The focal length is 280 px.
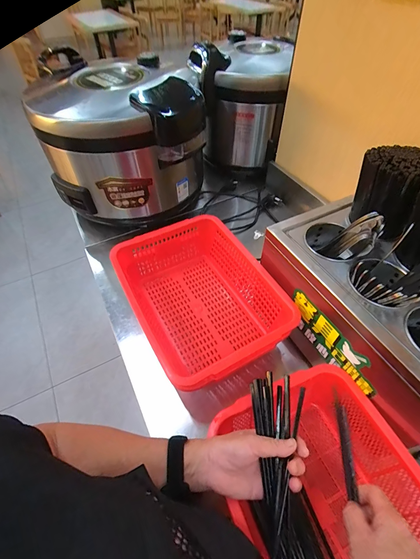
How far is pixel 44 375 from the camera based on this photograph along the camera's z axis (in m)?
1.505

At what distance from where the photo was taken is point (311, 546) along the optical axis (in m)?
0.419

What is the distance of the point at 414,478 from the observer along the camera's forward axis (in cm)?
40.3

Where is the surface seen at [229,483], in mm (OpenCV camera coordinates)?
(24, 258, 356)

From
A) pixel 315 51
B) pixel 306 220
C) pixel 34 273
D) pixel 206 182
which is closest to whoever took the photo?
pixel 306 220

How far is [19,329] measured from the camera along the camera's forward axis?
1672mm

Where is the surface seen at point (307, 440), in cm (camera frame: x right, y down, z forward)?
(17.2, 28.4, 49.7)

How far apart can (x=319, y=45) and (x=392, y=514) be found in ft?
2.746

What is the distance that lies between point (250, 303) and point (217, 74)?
0.656 m

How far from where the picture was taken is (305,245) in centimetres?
52.2

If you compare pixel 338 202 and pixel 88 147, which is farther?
pixel 88 147

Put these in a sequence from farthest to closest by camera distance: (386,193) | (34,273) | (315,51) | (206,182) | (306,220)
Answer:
(34,273), (206,182), (315,51), (306,220), (386,193)

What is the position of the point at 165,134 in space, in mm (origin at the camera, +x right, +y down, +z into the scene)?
(-106, -349, 676)

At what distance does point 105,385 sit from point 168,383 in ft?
2.692

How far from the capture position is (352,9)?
0.547 meters

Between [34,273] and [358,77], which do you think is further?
[34,273]

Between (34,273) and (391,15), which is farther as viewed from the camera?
(34,273)

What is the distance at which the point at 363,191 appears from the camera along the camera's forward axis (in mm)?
501

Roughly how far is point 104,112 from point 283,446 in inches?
35.04

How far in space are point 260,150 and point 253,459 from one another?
0.941m

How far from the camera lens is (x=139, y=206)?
77.6 centimetres

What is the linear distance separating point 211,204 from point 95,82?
0.504m

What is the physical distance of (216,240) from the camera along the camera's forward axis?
67.7 cm
